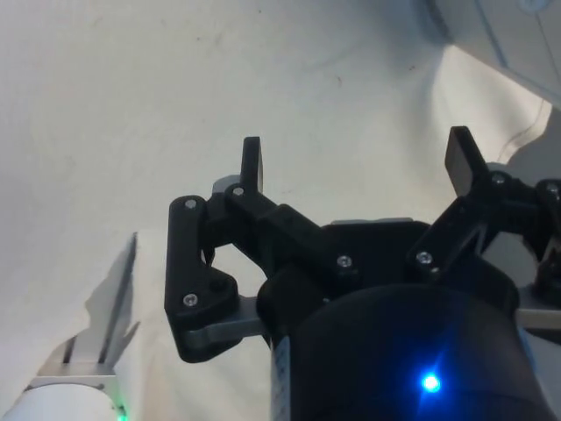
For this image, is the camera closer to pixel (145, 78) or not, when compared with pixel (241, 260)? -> Yes
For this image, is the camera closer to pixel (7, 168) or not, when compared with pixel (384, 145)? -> Yes
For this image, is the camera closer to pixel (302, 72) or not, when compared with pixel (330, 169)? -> Yes
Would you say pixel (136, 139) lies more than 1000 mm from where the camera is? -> No
